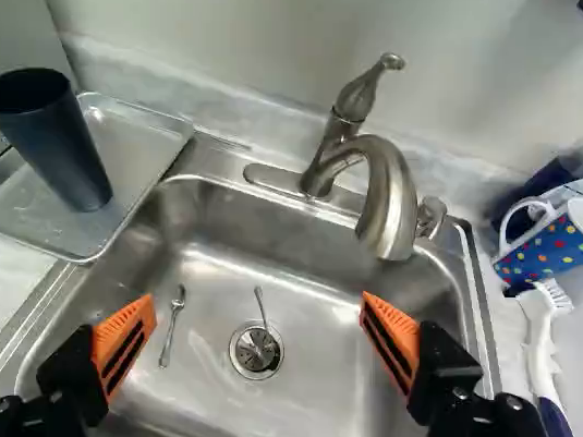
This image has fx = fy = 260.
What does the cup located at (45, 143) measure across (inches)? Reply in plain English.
To fit around the cup located at (45, 143), the fingers should spread 3.3 in.

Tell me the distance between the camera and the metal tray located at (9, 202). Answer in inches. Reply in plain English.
The range from the camera to the metal tray located at (9, 202) is 15.2 in.

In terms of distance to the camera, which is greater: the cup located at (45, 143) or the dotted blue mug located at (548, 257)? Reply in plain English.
Comparing the dotted blue mug located at (548, 257) and the cup located at (45, 143), the more distant object is the dotted blue mug.

